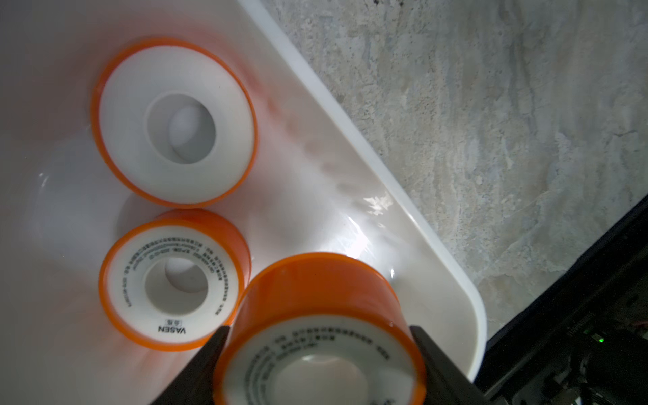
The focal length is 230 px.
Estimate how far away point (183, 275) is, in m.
0.142
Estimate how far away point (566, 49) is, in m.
0.172
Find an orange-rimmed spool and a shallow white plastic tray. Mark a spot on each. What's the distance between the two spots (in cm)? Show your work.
Orange-rimmed spool: pixel (307, 328), depth ≈ 6.0 cm
Shallow white plastic tray: pixel (320, 197), depth ≈ 15.6 cm
Difference across the image ≈ 3.6 cm
Depth difference = 15.6 - 6.0 = 9.6 cm
Total distance = √(difference across the image² + depth difference²) = √(3.6² + 9.6²) = 10.3 cm
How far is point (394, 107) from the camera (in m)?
0.157
